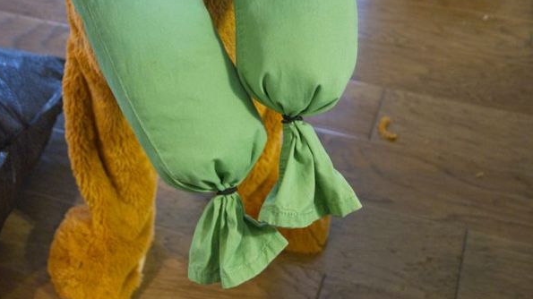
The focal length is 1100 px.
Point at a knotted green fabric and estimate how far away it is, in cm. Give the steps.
Pixel: (230, 243)
Opposite edges: (190, 278), (257, 221)
Size in the image = √((257 - 190)² + (278 - 221)²) = 88 px
True size ≈ 9.7 cm
Depth = focal length · true size / size in the image = 1100 · 9.7 / 88 = 121.2 cm
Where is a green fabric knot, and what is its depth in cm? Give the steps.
Pixel: (305, 182)
Opposite edges: (301, 120), (308, 224)
Size in the image = √((308 - 301)² + (224 - 120)²) = 104 px
True size ≈ 11.1 cm
Depth = focal length · true size / size in the image = 1100 · 11.1 / 104 = 117.4 cm
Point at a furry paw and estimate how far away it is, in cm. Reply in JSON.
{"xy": [95, 263], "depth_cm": 145.4}
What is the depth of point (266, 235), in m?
1.220
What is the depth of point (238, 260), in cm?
120.7
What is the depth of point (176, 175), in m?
1.135
